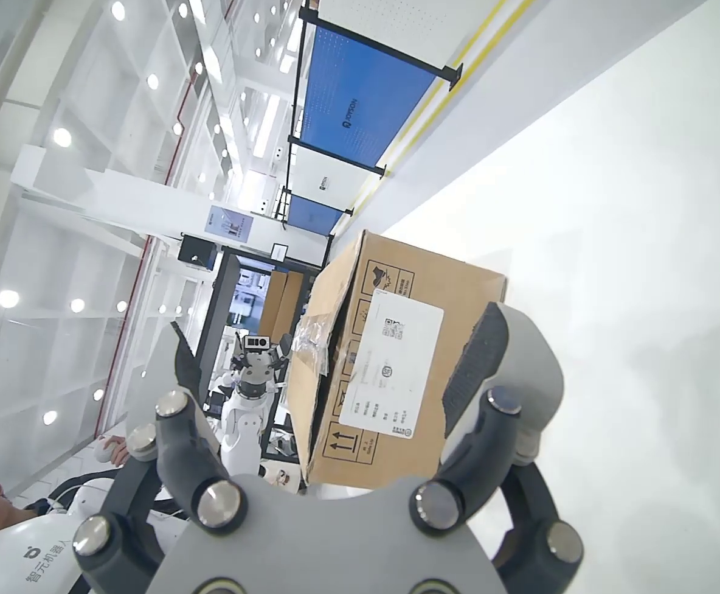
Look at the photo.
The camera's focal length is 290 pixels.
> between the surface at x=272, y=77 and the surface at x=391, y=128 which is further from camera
the surface at x=272, y=77
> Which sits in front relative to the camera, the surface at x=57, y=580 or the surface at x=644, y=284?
the surface at x=644, y=284
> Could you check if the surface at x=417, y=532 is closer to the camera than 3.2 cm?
no
